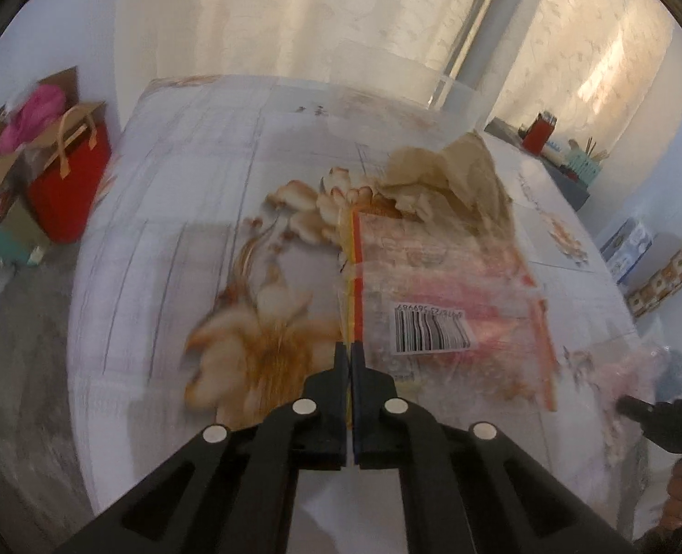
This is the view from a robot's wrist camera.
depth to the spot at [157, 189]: 18 cm
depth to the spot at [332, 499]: 10 cm
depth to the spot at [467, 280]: 19 cm
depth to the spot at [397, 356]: 15 cm
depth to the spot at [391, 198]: 23 cm
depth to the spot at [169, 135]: 22 cm
